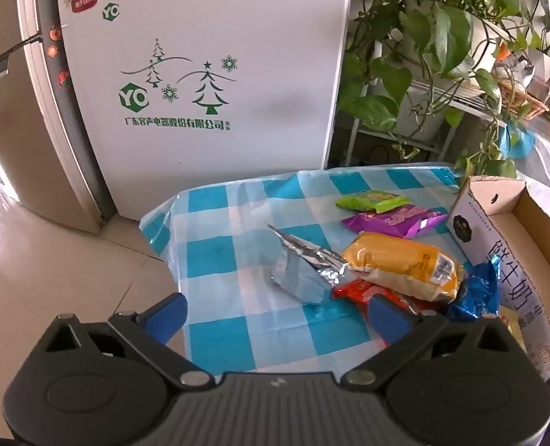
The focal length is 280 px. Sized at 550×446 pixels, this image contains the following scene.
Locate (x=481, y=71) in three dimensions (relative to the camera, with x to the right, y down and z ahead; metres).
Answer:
(0.298, -0.223, 0.280)

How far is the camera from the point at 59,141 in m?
0.48

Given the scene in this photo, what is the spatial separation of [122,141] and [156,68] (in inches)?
7.87

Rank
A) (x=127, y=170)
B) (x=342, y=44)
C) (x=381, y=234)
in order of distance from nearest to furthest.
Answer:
(x=381, y=234) < (x=342, y=44) < (x=127, y=170)

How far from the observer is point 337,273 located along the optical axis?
0.21m

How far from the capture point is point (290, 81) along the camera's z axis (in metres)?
0.35

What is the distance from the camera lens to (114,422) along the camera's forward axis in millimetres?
39

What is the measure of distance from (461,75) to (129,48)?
1.626ft

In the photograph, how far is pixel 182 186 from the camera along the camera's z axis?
0.55 m

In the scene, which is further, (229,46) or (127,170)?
(127,170)

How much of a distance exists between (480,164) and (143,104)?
0.61 meters

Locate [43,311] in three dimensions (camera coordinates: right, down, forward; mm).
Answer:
(-599, 225, 513)

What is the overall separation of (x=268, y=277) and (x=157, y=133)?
0.35 metres

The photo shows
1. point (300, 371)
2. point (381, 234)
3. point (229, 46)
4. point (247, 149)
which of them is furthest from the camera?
point (247, 149)

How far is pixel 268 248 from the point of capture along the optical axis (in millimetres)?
323

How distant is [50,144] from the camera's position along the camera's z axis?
0.46 metres

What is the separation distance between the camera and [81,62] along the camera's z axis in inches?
14.91

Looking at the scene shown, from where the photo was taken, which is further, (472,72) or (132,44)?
(132,44)

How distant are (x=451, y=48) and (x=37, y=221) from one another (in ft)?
3.75

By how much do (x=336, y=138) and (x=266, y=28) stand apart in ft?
1.40

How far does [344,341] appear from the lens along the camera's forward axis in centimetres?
24.3

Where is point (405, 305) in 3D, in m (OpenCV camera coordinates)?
(0.123, 0.078, 0.237)

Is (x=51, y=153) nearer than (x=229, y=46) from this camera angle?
No
